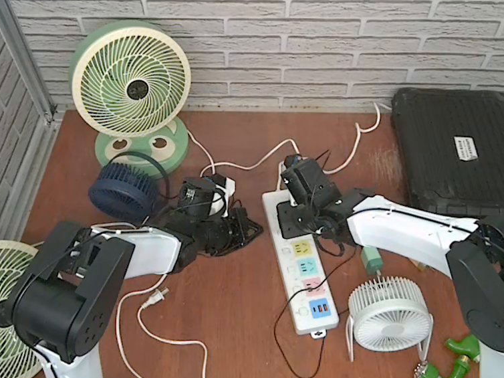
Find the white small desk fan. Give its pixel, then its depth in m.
(387, 314), 0.771 m
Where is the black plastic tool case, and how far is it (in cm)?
(464, 156), 104.5 cm
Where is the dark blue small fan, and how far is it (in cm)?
(129, 181), 104.2 cm
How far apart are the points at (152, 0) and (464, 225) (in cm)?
77.6
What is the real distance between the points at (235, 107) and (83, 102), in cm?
44.6
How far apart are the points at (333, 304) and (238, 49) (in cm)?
60.1
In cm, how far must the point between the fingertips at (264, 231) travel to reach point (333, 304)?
18.7
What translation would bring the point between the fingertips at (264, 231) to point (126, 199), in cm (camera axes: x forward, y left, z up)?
-1.4, 26.8, 6.4
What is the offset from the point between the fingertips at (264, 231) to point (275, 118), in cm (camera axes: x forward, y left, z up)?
27.7, -3.5, 24.5
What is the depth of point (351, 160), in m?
1.113
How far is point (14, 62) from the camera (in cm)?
110.8
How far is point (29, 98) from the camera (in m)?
1.186
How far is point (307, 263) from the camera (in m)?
0.934
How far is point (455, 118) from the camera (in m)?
1.115
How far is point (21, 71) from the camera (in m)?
1.130
